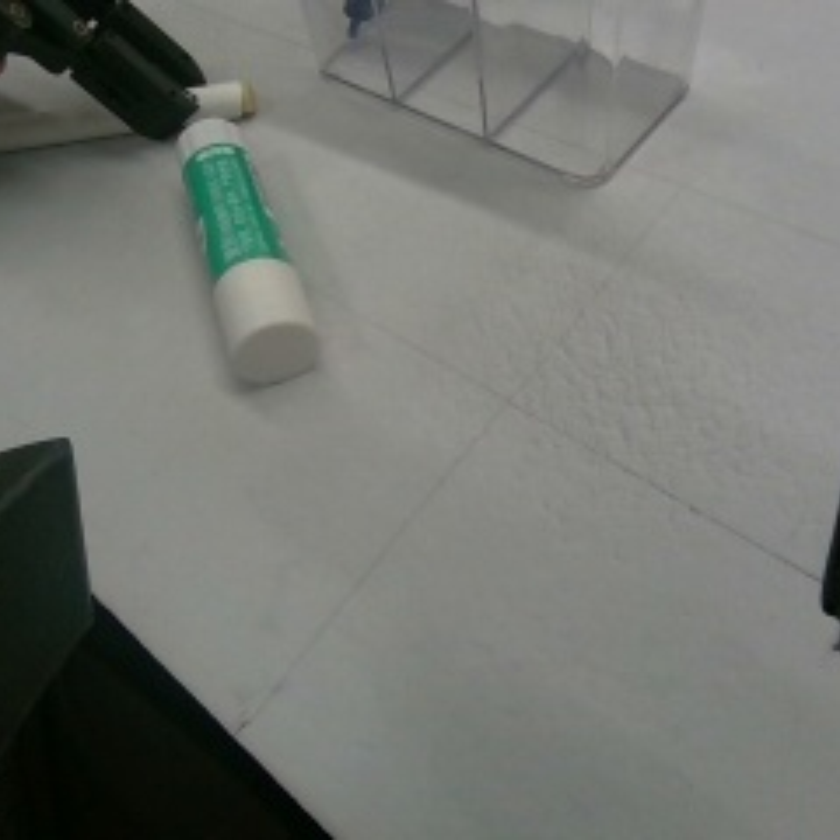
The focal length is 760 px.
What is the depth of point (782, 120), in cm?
23.9
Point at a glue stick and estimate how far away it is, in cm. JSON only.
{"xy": [264, 309], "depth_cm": 20.7}
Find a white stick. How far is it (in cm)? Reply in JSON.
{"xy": [15, 131], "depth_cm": 30.0}
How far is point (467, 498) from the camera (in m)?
0.196
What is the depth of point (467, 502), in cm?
19.6
